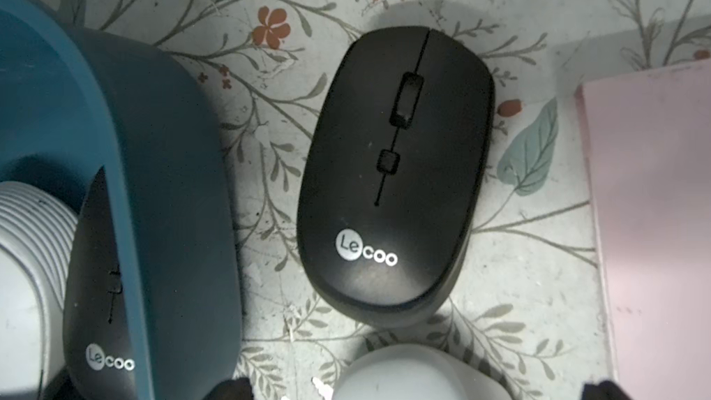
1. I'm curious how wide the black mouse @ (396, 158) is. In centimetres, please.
5.7
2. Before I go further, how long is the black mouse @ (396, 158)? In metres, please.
0.093
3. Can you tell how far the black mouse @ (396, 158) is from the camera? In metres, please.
0.148
